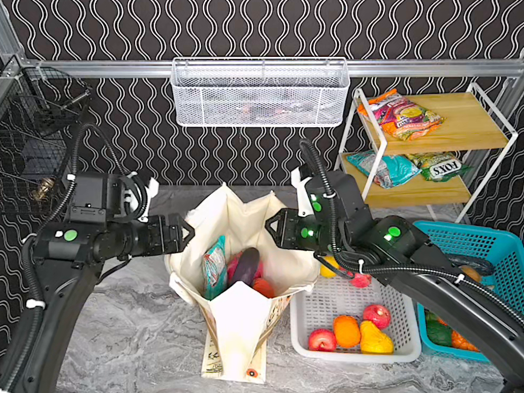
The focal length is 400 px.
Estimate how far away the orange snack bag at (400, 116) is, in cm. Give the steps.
Physical size ≈ 14.9 cm
Opposite edges: (370, 99), (430, 132)
Size in pixels = √((430 - 370)² + (132 - 99)²) = 68 px
Depth = focal length × physical size / size in pixels = 400 × 14.9 / 68 = 87.6 cm
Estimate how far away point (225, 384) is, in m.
0.862
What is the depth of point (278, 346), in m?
0.914
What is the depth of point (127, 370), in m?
0.882
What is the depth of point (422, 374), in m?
0.879
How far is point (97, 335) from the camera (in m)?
0.931
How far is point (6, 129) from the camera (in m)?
0.929
